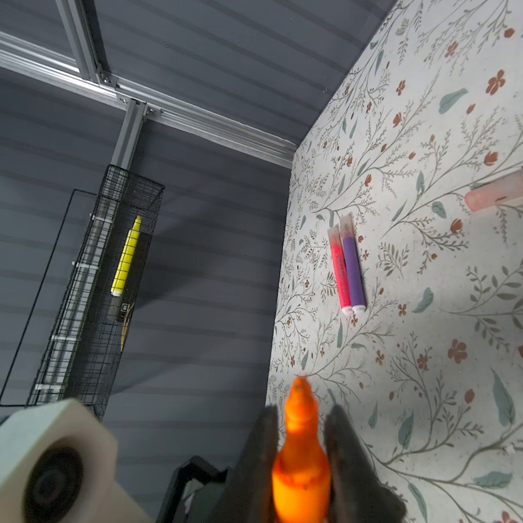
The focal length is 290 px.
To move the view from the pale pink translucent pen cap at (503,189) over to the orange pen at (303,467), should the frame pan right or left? left
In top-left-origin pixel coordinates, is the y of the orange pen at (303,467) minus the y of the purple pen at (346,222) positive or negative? positive
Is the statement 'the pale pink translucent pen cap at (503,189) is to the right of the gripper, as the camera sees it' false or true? true
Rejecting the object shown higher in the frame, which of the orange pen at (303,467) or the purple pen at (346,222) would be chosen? the orange pen
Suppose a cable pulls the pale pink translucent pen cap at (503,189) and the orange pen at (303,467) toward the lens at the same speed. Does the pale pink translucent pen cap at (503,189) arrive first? no
